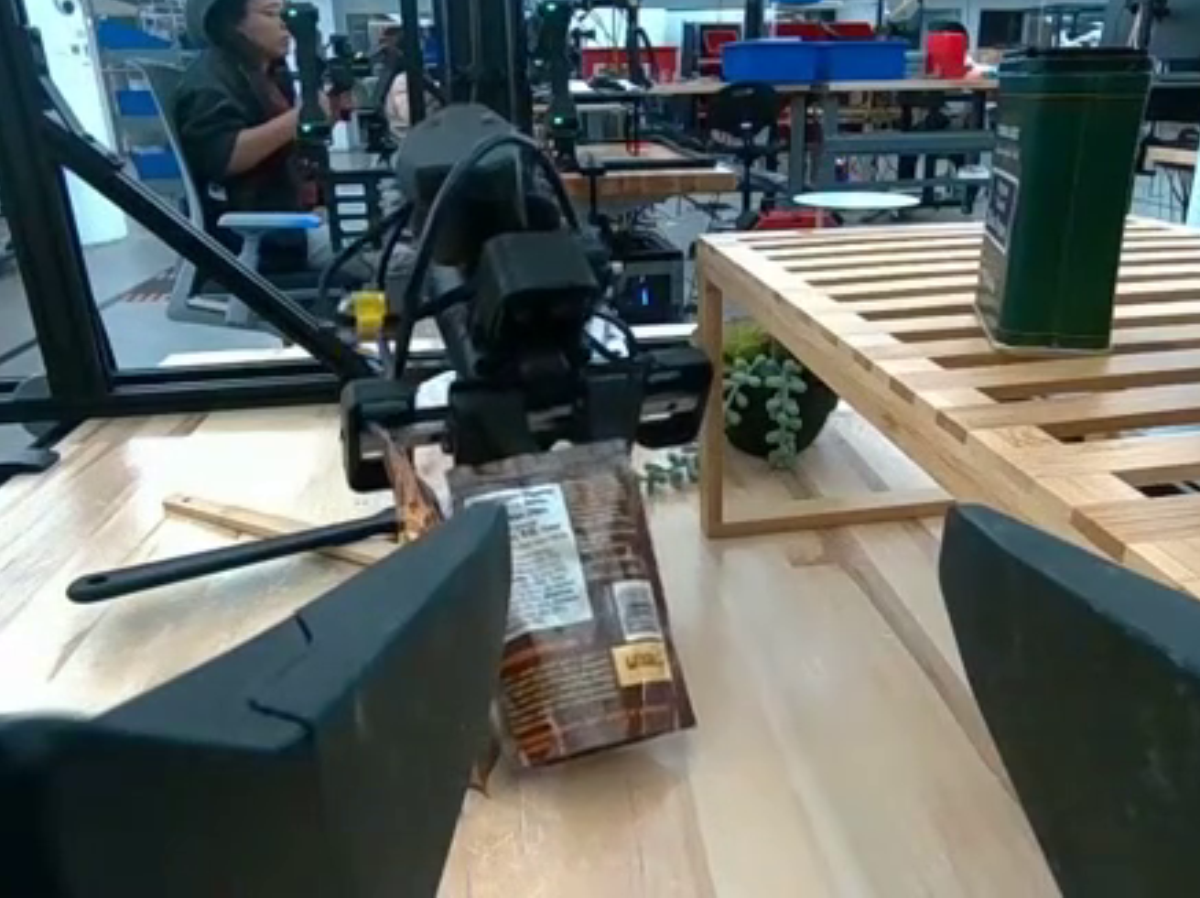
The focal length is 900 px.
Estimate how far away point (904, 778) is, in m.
0.333
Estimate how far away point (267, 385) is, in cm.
74.2
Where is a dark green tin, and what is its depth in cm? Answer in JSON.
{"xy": [1072, 97], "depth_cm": 22.7}
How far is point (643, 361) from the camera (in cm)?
44.0
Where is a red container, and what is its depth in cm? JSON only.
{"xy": [943, 48], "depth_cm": 380.9}
